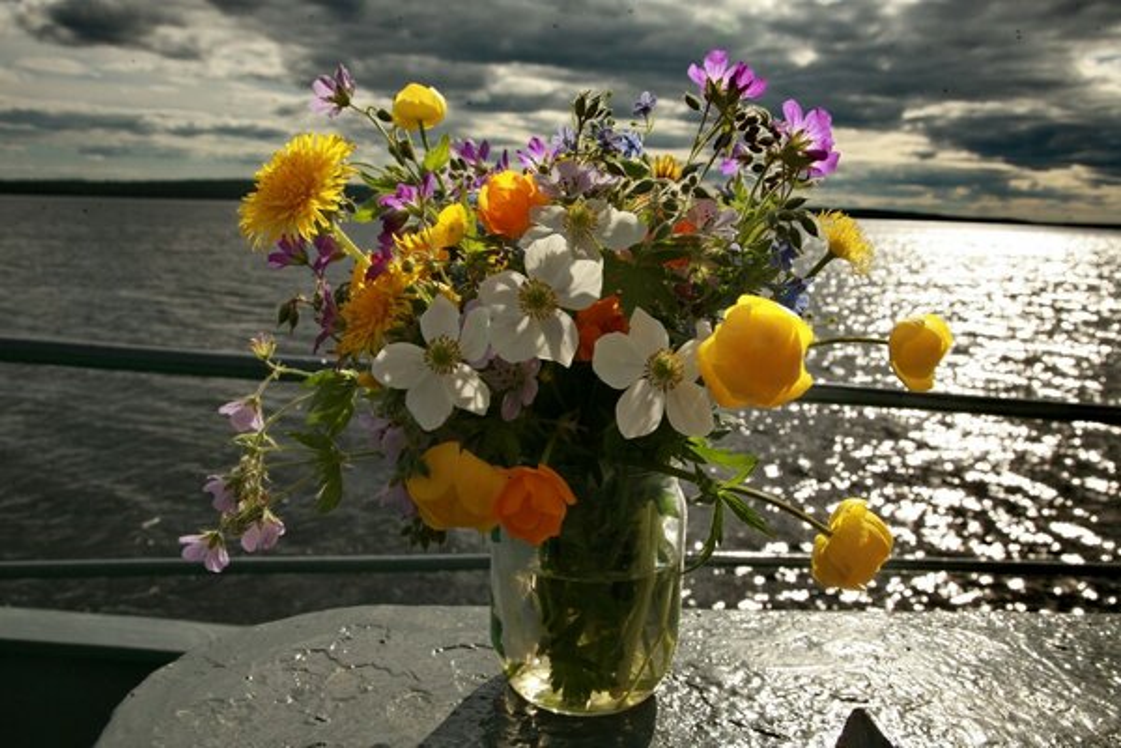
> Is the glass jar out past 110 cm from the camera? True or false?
false
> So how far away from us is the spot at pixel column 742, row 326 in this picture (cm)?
approx. 69.6 cm
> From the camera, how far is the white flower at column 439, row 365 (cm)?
approx. 72.9 cm
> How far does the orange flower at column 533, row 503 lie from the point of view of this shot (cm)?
approx. 72.8 cm
